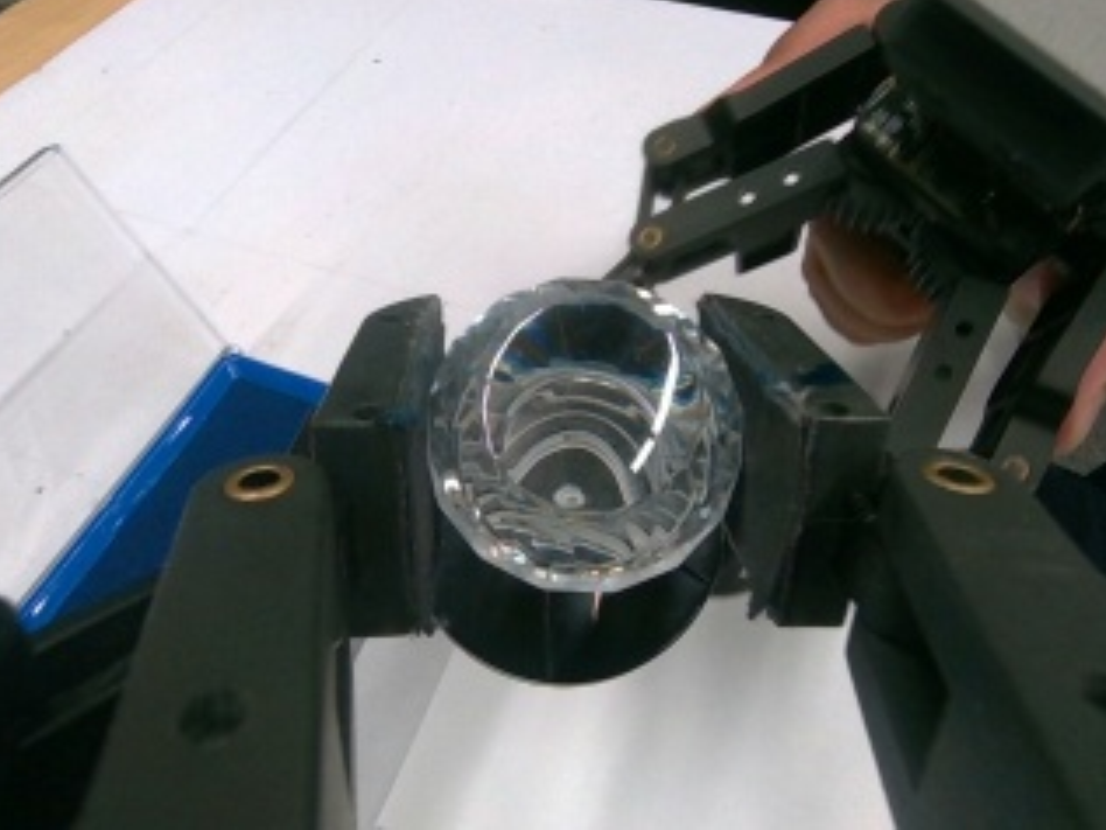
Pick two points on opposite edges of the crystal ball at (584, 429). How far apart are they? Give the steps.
Physical size ≈ 3.9 cm
Edge pixels: (584, 281), (584, 590)
Size in pixels = 590 - 281 = 309 px
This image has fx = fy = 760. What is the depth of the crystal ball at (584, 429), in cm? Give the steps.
Distance = focal length * physical size / size in pixels = 760 * 3.9 / 309 = 9.6 cm
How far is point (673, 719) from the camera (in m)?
0.216
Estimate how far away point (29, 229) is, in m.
0.213
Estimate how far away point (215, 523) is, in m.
0.071
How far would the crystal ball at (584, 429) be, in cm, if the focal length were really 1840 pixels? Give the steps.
Distance = focal length * physical size / size in pixels = 1840 * 3.9 / 309 = 23.2 cm
